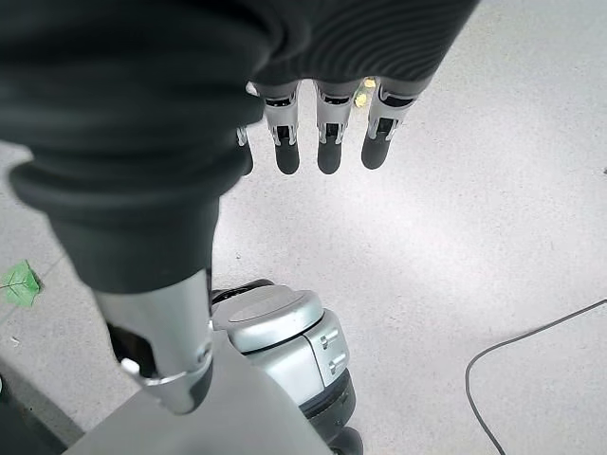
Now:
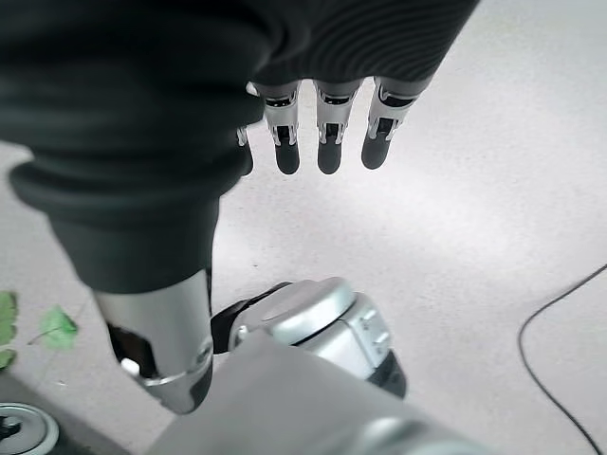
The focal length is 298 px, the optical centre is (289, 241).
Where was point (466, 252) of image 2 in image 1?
[440, 283]
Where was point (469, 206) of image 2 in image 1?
[452, 240]
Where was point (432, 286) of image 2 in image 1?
[402, 309]
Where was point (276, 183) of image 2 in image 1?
[274, 181]
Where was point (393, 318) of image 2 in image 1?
[360, 332]
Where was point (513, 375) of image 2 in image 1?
[459, 405]
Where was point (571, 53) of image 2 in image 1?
[575, 115]
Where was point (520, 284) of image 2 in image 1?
[482, 322]
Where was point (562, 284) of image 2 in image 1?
[520, 329]
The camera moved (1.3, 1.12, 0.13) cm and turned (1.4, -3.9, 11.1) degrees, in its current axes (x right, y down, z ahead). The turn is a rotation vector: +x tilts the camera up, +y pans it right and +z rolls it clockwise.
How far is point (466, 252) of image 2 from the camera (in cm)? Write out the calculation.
Same point in image 1: (440, 283)
Lens distortion: small
Corrected for the turn = (440, 283) rotated by (-1.4, 3.9, -11.1) degrees = (473, 259)
Parallax in x = 473 − 466 = 7 px, too small to triangulate
Depth by eye ≈ 50.8 cm
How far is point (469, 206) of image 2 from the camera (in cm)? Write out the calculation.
Same point in image 1: (452, 240)
Lens distortion: small
Corrected for the turn = (452, 240) rotated by (-1.4, 3.9, -11.1) degrees = (476, 213)
Parallax in x = 476 − 469 = 7 px, too small to triangulate
Depth by eye ≈ 51.5 cm
